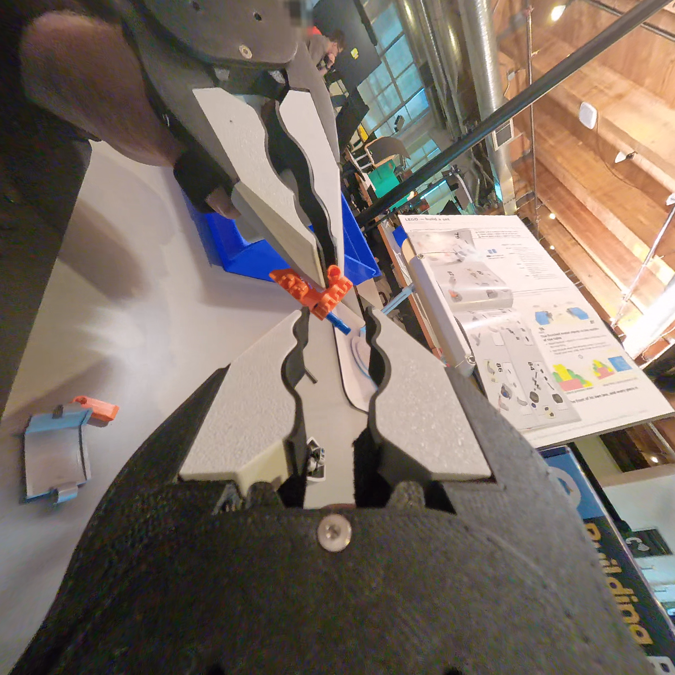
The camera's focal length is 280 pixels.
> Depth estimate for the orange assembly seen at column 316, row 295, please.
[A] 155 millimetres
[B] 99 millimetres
A
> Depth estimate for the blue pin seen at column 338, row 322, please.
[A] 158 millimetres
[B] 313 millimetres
A
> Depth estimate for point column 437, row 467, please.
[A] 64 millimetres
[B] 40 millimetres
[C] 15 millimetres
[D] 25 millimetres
A
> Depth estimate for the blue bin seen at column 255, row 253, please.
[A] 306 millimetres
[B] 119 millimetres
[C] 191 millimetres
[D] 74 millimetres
A
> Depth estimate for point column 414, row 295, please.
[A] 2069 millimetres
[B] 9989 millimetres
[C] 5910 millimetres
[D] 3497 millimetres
A
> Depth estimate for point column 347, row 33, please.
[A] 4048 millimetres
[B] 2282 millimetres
A
